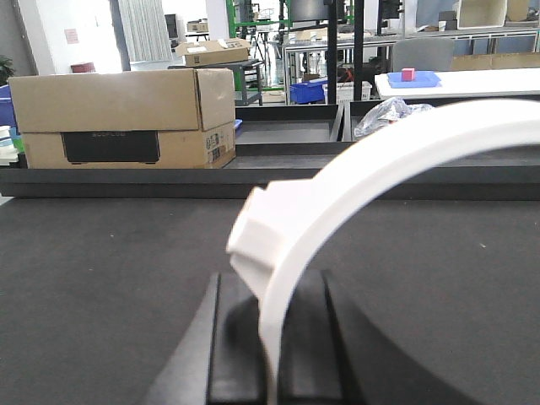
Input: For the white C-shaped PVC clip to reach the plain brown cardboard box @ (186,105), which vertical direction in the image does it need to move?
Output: up
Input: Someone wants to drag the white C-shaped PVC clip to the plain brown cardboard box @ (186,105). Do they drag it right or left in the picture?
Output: left
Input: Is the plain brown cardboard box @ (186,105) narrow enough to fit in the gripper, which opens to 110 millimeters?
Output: no
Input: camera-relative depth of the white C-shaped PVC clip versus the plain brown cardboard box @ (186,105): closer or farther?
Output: closer
